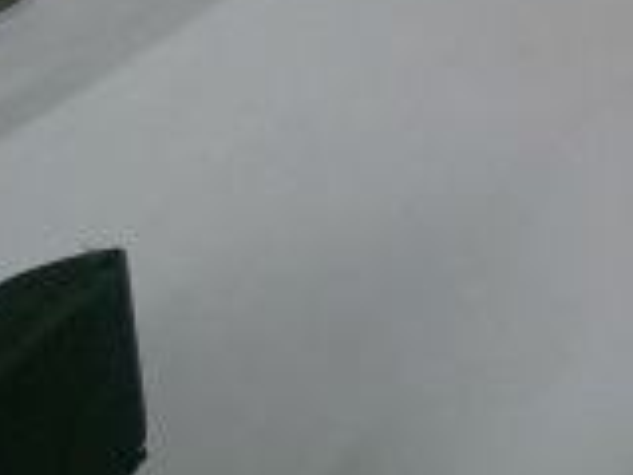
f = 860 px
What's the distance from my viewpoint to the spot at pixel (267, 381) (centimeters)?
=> 14.2cm
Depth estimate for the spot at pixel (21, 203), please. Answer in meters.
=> 0.165m
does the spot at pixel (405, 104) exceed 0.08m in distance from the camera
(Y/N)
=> Y
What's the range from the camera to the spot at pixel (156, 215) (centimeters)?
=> 16.2cm
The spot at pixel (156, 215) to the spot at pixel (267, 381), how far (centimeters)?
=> 4.0cm
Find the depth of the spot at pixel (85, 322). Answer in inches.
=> 3.3in
